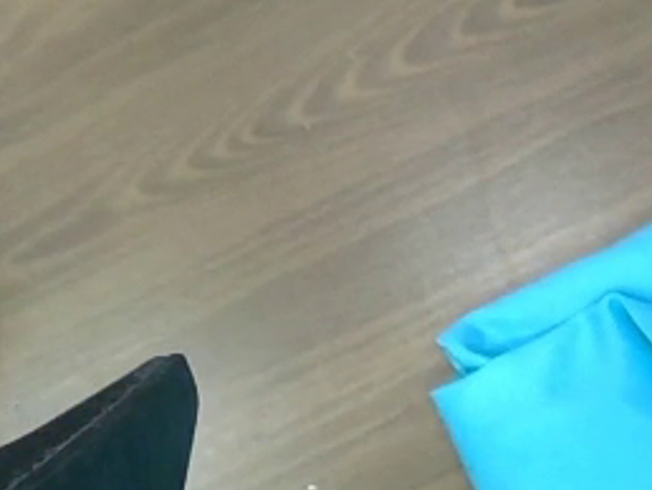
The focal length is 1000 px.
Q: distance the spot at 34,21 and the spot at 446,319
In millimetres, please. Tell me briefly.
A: Roughly 210 mm.
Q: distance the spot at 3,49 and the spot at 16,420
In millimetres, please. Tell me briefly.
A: Roughly 151 mm.
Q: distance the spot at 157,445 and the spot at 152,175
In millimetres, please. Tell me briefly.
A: Roughly 282 mm.
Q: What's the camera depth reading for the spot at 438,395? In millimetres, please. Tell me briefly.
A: The camera is 361 mm from the spot at 438,395.
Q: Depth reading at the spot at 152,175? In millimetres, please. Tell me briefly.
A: Roughly 411 mm from the viewpoint.
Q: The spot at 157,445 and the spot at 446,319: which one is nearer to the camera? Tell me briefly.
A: It's the spot at 157,445.
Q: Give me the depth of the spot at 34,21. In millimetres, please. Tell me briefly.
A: Looks like 427 mm.
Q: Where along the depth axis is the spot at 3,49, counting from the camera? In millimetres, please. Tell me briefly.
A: 428 mm.
